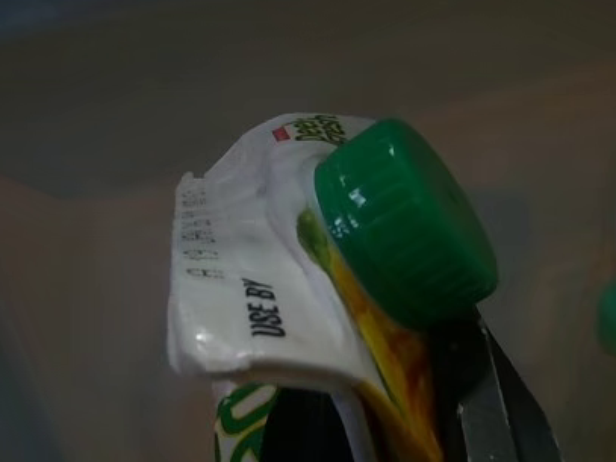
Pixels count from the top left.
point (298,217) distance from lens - 7 cm
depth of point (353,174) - 7 cm
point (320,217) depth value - 7 cm
